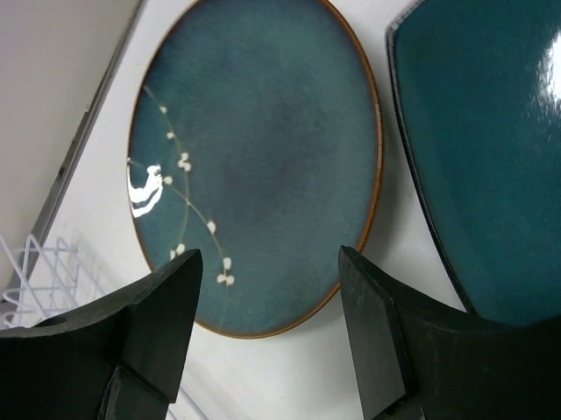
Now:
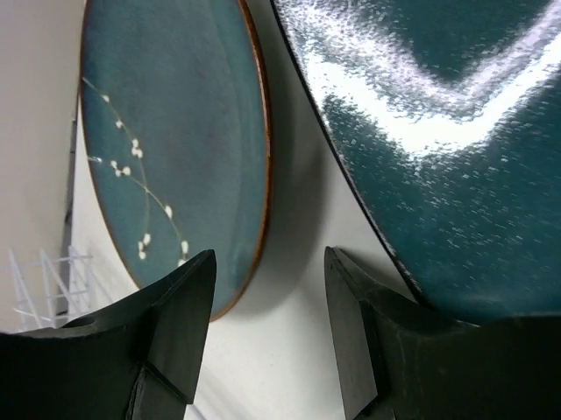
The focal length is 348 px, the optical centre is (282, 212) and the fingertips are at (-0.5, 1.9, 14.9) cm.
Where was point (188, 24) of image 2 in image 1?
[282, 73]
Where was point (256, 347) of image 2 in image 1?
[283, 366]
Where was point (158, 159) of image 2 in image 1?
[209, 177]
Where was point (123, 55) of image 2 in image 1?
[195, 77]
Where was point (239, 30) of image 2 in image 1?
[353, 93]
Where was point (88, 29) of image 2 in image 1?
[166, 46]
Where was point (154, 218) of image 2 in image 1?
[192, 230]
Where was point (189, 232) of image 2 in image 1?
[235, 250]
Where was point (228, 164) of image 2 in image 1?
[300, 199]
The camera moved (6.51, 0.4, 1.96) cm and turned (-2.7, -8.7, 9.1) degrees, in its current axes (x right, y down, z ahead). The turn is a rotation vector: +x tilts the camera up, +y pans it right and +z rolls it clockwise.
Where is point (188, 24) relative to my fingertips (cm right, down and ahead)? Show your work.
In image 1: (282, 73)
Lens distortion: small
Corrected for the turn = (282, 73) rotated by (2.7, 8.7, -9.1) degrees = (311, 50)
Parallax in x = 311 − 188 = 123 px
Pixels from centre = 311 − 282 = 29 px
Depth = (focal length × move right − pixels from centre × move ahead) ÷ parallax = (348 × 6.51 − 29 × 1.96) ÷ 123 = (2265.48 − 56.84) ÷ 123 = 2208.64 ÷ 123 = 18.0 cm
Right of the camera = (x − centre x) × depth ÷ focal length = (188 − 282) × 18.0 ÷ 348 = -4.9 cm
Down from the camera = (y − centre y) × depth ÷ focal length = (24 − 212) × 18.0 ÷ 348 = -9.7 cm
From the fingertips = (right, down, depth) − fingertips = (-4.9, -9.7, 18.0) − (-0.5, 1.9, 14.9) = (-4.4, -11.6, 3.1) cm
Between the fingers? no
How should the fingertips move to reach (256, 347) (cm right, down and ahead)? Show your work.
In image 1: (283, 366)
Lens distortion: small
Corrected for the turn = (283, 366) rotated by (2.7, 8.7, -9.1) degrees = (359, 343)
Parallax in x = 359 − 256 = 103 px
Pixels from centre = 359 − 282 = 77 px
Depth = (focal length × move right − pixels from centre × move ahead) ÷ parallax = (348 × 6.51 − 77 × 1.96) ÷ 103 = (2265.48 − 150.92) ÷ 103 = 2114.56 ÷ 103 = 20.5 cm
Right of the camera = (x − centre x) × depth ÷ focal length = (256 − 282) × 20.5 ÷ 348 = -1.5 cm
Down from the camera = (y − centre y) × depth ÷ focal length = (347 − 212) × 20.5 ÷ 348 = 8.0 cm
From the fingertips = (right, down, depth) − fingertips = (-1.5, 8.0, 20.5) − (-0.5, 1.9, 14.9) = (-1.0, 6.1, 5.6) cm
Between the fingers? no
